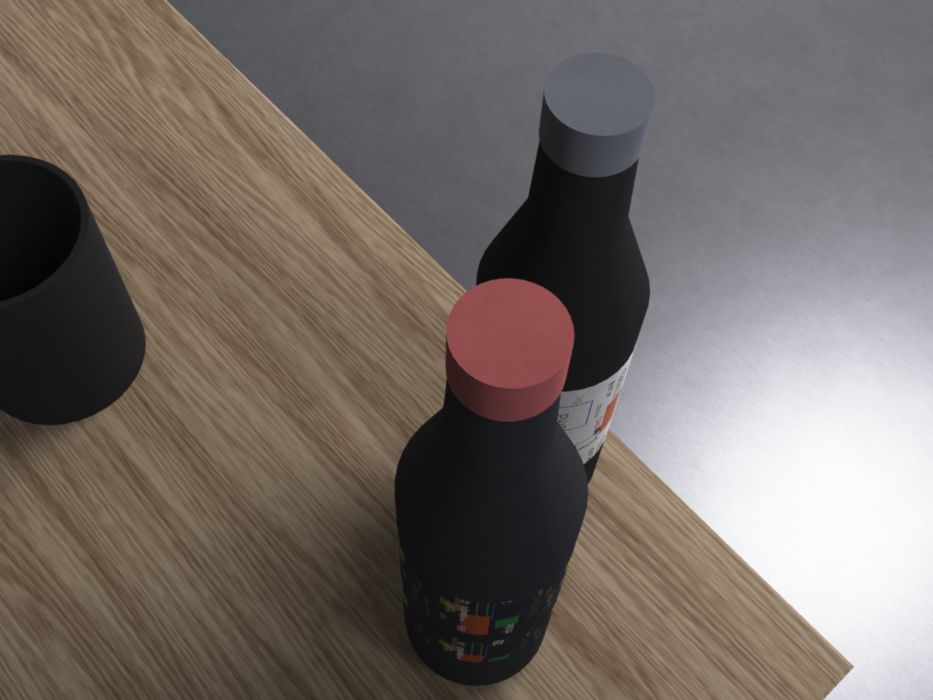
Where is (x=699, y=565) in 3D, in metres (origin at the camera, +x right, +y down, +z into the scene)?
(0.101, 0.093, 0.464)

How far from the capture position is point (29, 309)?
0.413 metres

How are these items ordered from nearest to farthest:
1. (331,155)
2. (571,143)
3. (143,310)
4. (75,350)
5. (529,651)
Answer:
(571,143) < (529,651) < (75,350) < (143,310) < (331,155)

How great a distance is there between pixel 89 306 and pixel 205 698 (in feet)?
0.544

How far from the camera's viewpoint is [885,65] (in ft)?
5.288

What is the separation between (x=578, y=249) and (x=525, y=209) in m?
0.023

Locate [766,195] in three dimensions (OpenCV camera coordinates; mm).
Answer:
(414, -213, 1482)

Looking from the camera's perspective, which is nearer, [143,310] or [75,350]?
[75,350]

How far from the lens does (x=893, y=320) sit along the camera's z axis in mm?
1386

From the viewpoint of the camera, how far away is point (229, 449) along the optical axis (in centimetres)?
48.5

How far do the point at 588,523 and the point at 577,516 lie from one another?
155 mm

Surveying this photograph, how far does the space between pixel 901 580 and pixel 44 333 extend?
3.477 ft

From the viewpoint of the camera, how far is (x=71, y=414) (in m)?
0.484

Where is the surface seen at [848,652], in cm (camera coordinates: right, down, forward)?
(41.7, 33.1, 117.0)

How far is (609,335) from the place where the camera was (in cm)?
35.3

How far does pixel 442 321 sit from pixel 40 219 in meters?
0.188

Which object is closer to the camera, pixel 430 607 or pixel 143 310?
pixel 430 607

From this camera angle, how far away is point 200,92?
591 millimetres

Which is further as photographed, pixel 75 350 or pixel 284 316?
pixel 284 316

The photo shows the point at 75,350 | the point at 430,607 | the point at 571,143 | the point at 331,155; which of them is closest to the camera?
the point at 571,143

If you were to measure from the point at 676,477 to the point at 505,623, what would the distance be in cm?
94.1

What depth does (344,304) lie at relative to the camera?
52.5cm

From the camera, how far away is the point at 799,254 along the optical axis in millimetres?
1434
